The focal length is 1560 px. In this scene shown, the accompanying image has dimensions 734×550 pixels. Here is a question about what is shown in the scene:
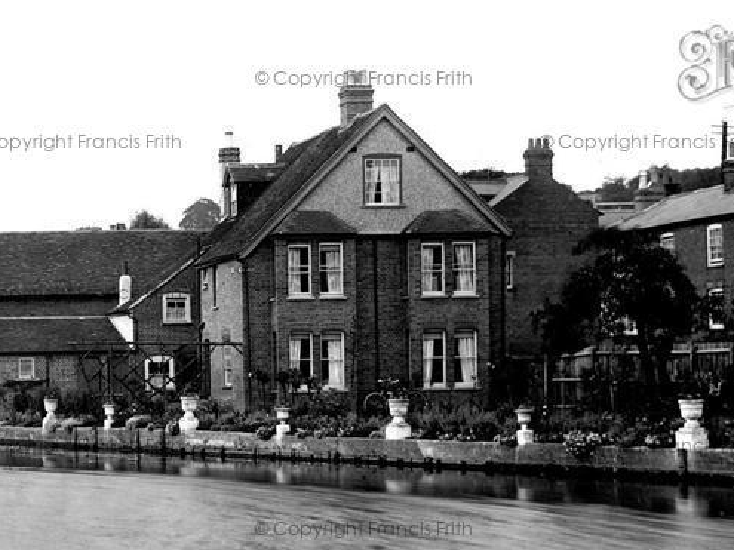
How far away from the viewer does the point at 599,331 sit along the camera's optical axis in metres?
34.6

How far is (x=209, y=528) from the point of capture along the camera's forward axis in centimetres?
2217

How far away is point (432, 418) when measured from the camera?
1442 inches

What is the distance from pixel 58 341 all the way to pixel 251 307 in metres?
14.2

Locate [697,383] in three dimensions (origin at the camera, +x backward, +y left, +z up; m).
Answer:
(-33.00, -6.99, -2.29)

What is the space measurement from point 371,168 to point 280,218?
3273mm

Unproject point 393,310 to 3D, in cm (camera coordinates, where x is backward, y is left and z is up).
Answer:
(-4790, -82, -109)

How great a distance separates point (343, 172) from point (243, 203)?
8711 mm

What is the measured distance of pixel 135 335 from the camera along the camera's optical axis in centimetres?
5889

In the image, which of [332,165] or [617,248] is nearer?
[617,248]

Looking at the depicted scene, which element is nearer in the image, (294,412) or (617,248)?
(617,248)

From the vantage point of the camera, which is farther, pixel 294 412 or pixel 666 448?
pixel 294 412

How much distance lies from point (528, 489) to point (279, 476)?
637 cm

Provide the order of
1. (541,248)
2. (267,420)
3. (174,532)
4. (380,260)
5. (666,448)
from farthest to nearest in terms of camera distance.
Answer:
(541,248)
(380,260)
(267,420)
(666,448)
(174,532)

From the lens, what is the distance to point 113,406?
159 feet

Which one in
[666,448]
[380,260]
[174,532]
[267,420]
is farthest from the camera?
[380,260]

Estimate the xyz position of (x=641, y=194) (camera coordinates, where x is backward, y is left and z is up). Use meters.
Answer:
(-73.40, -12.88, 3.76)

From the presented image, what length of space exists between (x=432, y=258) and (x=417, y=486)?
1928cm

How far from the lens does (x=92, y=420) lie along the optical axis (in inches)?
1929

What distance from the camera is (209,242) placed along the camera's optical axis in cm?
5953

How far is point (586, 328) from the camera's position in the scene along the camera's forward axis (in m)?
35.8

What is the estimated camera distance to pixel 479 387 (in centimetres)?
4754

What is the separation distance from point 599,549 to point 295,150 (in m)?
38.9
